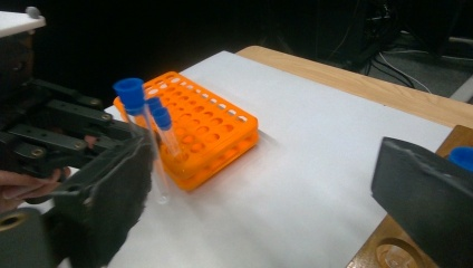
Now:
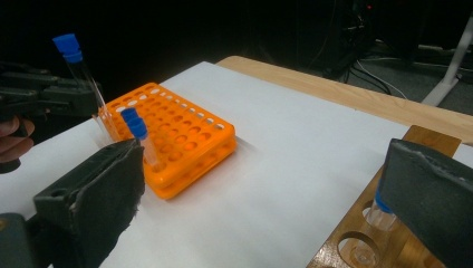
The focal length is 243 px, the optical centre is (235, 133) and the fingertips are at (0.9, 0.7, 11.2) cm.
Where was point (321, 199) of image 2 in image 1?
[347, 198]
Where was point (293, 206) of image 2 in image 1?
[317, 203]
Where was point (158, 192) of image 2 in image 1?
[180, 183]
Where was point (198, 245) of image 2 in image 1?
[218, 238]
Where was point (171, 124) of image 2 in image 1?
[192, 114]
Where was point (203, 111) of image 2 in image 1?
[225, 102]
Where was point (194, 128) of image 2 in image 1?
[216, 120]
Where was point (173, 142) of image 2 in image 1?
[195, 133]
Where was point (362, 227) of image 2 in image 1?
[401, 234]
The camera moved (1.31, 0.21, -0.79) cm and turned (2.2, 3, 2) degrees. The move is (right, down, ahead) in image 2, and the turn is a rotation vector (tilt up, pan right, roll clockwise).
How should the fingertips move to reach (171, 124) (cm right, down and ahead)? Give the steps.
In image 1: (192, 114)
Lens distortion: small
With the camera's turn undone = (192, 114) rotated by (-2.2, -3, -2) degrees = (178, 125)
Shift in x = 178 − 171 = 7 px, too small to triangulate
Estimated depth ≈ 34.5 cm
Right of the camera = (x − centre x) × depth / focal length = (171 − 235) × 34.5 / 243 = -9.1 cm
Down from the camera = (y − centre y) × depth / focal length = (124 − 133) × 34.5 / 243 = -1.3 cm
Offset = (right, down, depth) − fingertips = (-9.1, -1.3, 34.5) − (0.9, 0.7, 11.2) = (-10.0, -2.0, 23.3) cm
Between the fingers? no
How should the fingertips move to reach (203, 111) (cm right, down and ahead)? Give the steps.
In image 1: (225, 102)
Lens distortion: small
With the camera's turn undone = (225, 102) rotated by (-2.2, -3, -2) degrees = (211, 112)
Shift in x = 211 − 203 = 8 px, too small to triangulate
Estimated depth ≈ 35.7 cm
Right of the camera = (x − centre x) × depth / focal length = (203 − 235) × 35.7 / 243 = -4.7 cm
Down from the camera = (y − centre y) × depth / focal length = (111 − 133) × 35.7 / 243 = -3.2 cm
Offset = (right, down, depth) − fingertips = (-4.7, -3.2, 35.7) − (0.9, 0.7, 11.2) = (-5.6, -3.9, 24.5) cm
Between the fingers? no
